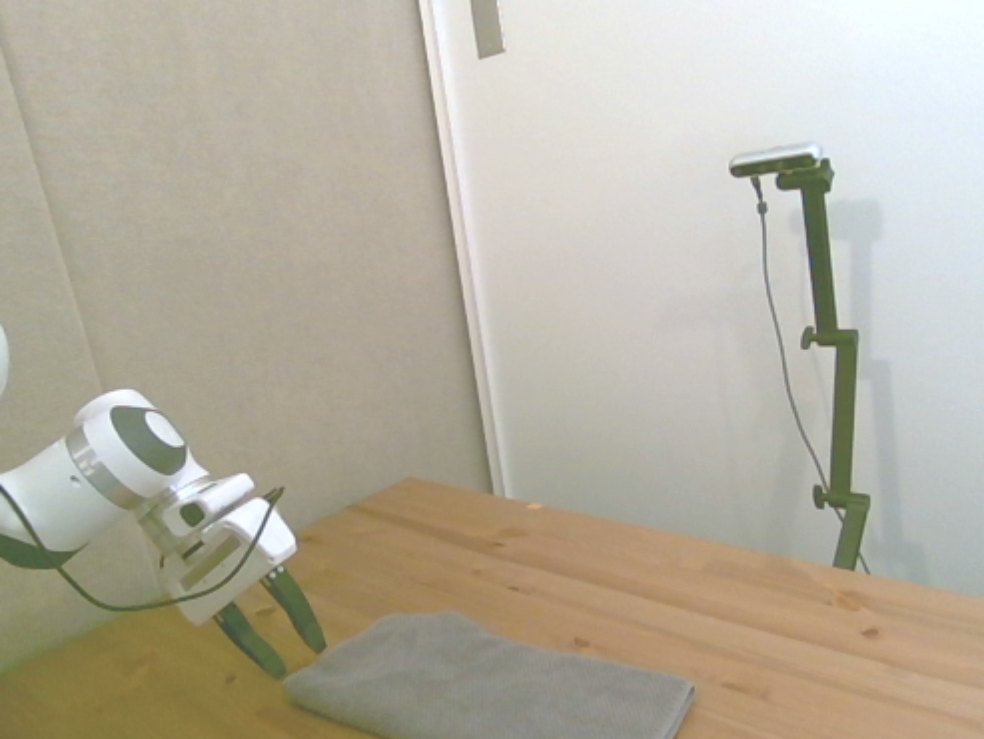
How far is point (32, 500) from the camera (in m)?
0.72
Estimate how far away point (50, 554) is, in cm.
73.7
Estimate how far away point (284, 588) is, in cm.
83.0
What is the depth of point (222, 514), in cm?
79.8
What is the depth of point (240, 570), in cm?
82.6
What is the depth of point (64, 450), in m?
0.74
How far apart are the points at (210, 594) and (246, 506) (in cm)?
13.0
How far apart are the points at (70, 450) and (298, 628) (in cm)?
28.3
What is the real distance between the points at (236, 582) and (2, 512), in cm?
22.9
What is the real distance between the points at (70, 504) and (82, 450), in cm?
5.0
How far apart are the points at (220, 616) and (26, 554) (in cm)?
22.2
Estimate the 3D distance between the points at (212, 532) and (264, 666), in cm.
17.7
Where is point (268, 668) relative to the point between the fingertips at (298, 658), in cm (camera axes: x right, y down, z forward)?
-3.7, 1.6, 1.4
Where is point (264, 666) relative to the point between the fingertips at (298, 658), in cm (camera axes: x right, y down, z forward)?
-4.2, 1.4, 1.4
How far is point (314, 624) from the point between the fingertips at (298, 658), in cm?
5.5
